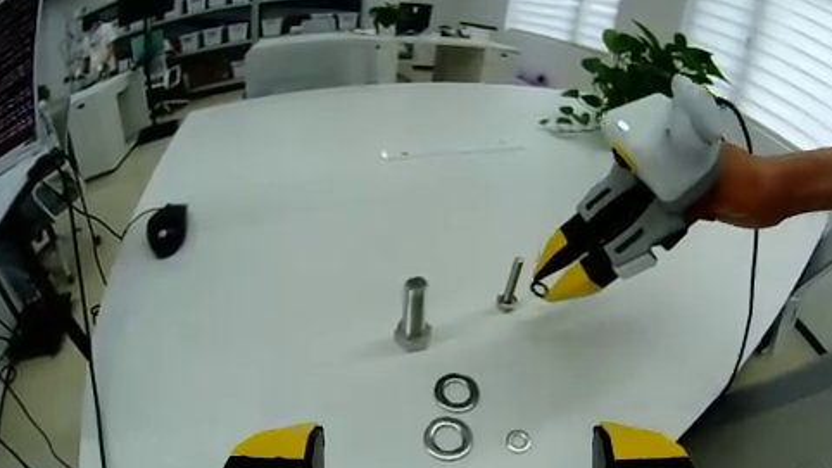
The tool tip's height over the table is 144 mm.
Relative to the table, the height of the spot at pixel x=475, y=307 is 0 mm.
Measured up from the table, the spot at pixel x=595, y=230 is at 113 mm.
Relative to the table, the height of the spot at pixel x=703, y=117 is 242 mm.
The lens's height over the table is 263 mm.
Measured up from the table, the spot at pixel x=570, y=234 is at 104 mm.
